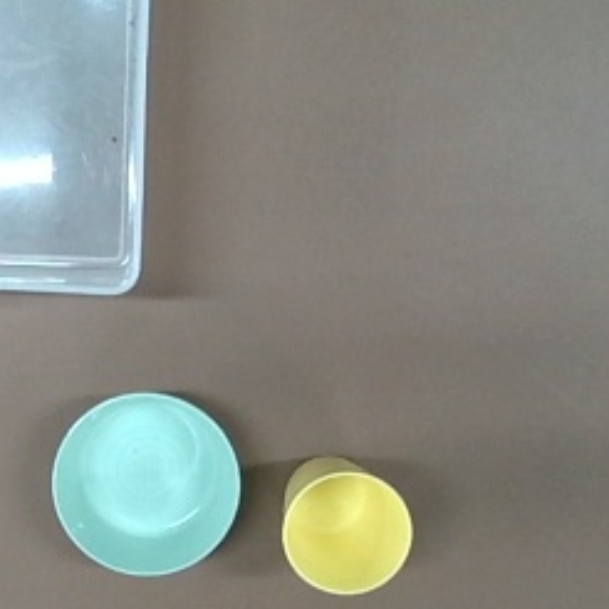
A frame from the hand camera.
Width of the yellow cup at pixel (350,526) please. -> 7.8 centimeters
